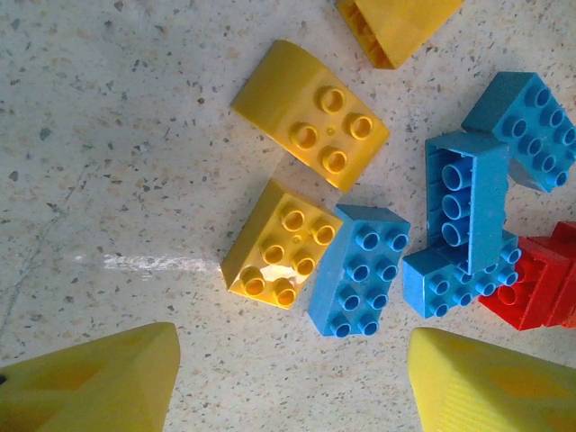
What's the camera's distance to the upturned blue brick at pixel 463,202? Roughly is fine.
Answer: about 17 centimetres
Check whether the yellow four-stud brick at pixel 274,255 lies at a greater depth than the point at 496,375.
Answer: yes
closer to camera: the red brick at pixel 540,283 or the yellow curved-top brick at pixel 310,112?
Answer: the yellow curved-top brick
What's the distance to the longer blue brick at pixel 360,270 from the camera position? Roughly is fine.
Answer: about 16 centimetres
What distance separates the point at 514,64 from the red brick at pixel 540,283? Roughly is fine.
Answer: about 12 centimetres
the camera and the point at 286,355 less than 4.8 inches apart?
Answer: no
